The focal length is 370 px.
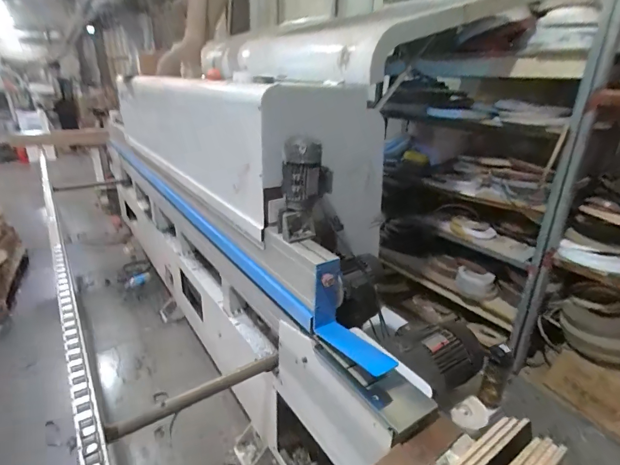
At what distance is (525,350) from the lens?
2.016 metres

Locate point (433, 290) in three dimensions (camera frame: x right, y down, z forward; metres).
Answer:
(0.798, 0.375, 2.397)

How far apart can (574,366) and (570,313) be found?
26.6 cm

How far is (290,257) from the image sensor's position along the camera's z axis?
109.0cm

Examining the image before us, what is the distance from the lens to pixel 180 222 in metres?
2.143

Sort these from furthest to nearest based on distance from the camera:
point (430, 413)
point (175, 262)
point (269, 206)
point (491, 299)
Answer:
1. point (175, 262)
2. point (491, 299)
3. point (269, 206)
4. point (430, 413)

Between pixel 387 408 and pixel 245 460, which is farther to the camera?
pixel 245 460

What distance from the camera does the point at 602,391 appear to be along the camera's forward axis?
1.760m

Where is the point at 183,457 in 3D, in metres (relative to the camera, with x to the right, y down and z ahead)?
(-0.552, 0.978, 1.612)

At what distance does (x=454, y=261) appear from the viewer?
2321 mm

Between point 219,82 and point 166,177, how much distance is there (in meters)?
1.057

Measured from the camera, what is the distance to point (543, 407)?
1.892 m

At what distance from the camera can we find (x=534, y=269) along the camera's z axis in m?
1.896

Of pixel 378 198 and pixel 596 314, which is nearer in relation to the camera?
pixel 378 198

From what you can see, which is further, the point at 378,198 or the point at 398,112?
the point at 398,112

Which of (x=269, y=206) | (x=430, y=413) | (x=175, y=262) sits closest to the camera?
(x=430, y=413)

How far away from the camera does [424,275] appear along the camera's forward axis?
8.053 ft

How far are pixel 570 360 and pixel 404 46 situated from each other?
1.732 m

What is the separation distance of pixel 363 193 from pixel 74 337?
1.059m

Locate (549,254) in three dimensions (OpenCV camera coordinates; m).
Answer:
(1.143, 0.105, 1.765)

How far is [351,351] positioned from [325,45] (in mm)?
1275

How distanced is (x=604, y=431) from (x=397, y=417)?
1.539 metres

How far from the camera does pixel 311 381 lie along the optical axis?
1.226 meters
